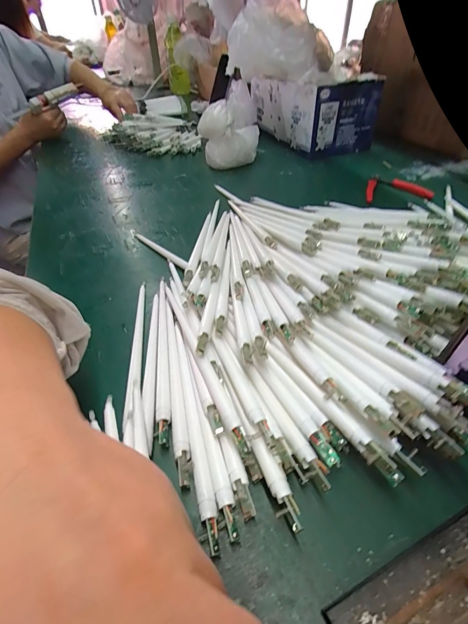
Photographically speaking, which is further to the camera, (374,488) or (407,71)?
(407,71)

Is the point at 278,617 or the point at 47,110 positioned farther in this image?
the point at 47,110

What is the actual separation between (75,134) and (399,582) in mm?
1021

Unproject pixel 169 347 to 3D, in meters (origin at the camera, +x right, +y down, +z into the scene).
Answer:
(-0.060, 0.033, 0.306)

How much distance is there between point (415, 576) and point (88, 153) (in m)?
0.89

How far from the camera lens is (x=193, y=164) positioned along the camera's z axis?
72.1cm

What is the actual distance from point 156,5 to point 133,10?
3.73 inches

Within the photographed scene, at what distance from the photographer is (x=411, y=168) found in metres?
0.64

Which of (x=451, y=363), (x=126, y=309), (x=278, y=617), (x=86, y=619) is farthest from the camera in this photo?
(x=126, y=309)

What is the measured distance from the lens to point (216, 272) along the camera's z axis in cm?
35.8

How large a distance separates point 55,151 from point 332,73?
653 millimetres

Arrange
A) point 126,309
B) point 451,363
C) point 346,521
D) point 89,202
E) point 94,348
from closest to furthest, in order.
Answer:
point 346,521 → point 451,363 → point 94,348 → point 126,309 → point 89,202

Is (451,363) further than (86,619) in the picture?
Yes

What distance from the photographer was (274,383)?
0.863 ft

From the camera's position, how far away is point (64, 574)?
0.08 metres

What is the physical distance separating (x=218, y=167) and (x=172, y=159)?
0.14 metres

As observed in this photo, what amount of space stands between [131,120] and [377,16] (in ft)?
2.07

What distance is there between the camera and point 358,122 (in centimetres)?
69.1

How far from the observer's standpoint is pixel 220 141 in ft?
2.07

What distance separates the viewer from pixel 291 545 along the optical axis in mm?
196

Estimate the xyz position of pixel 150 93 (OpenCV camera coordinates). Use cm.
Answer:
(-32.8, -85.4, 128.5)

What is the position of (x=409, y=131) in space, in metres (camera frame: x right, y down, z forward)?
(0.415, -0.427, 0.774)

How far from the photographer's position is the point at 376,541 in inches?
7.82
